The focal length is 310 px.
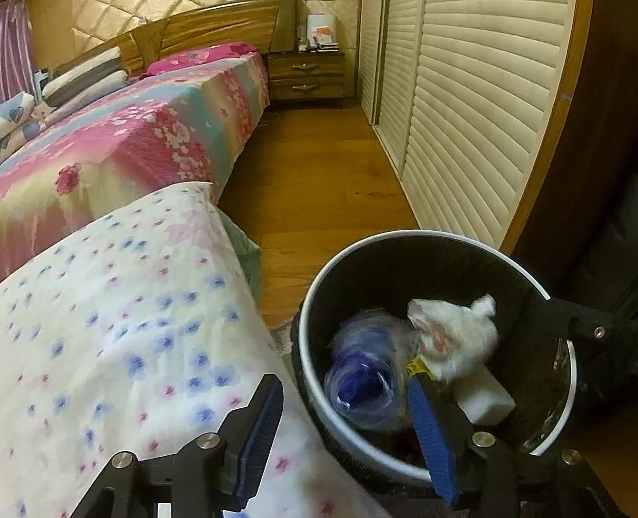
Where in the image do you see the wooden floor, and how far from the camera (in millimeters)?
[320, 178], 1353 millimeters

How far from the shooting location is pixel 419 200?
1068 mm

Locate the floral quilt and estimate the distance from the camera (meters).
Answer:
(104, 360), 0.170 meters

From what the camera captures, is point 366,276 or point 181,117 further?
point 181,117

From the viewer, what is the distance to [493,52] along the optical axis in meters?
0.480

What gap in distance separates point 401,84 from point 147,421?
140.8 centimetres

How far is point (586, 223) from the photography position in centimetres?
42.9

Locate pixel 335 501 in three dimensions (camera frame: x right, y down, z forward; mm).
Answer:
(5, 110, 114)

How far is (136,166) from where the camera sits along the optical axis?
0.559 metres

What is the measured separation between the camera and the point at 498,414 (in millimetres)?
229

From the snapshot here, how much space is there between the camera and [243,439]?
0.073m

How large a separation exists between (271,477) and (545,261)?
0.611 m

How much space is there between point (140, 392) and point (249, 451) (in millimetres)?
124

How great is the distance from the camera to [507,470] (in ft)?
0.166

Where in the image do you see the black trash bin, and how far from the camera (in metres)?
[433,260], 0.297 metres

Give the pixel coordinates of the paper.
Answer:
[451, 335]

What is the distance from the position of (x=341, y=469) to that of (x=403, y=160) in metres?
1.259

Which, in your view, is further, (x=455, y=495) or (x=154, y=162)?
(x=154, y=162)

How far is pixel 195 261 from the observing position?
0.757ft

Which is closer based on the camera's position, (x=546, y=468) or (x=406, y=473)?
(x=546, y=468)

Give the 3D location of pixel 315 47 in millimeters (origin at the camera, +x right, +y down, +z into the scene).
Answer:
(-57, -1425, 1775)
